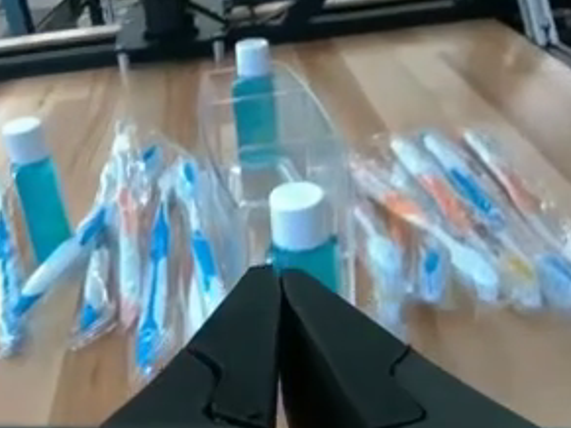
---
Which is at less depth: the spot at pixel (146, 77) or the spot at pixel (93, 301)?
The spot at pixel (93, 301)
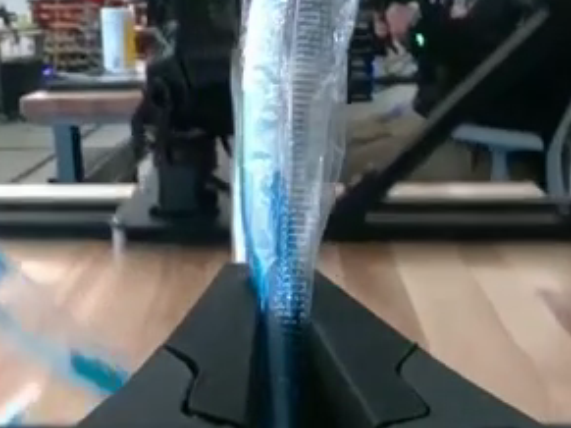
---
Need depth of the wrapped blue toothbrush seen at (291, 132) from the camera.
~9.2 centimeters
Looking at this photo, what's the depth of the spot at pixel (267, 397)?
~8.9 centimeters
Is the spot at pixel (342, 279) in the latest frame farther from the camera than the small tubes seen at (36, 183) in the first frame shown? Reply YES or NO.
YES
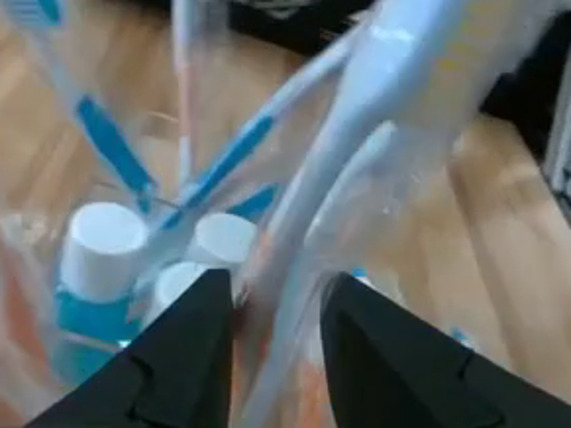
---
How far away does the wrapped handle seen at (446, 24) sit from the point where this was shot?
~11.2 centimeters
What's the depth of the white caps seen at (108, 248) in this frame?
~18.0 centimeters
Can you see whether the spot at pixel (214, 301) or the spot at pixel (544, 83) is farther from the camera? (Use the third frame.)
The spot at pixel (544, 83)
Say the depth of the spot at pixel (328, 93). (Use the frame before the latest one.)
~9.3 centimeters
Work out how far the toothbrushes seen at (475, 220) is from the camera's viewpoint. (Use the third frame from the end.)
~38.1 centimeters
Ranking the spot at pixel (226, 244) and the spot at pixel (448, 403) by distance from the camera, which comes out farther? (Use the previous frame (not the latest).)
The spot at pixel (226, 244)
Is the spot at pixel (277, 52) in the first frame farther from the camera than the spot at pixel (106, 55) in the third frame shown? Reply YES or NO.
YES
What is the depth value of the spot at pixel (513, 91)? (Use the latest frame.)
~61.0 centimeters
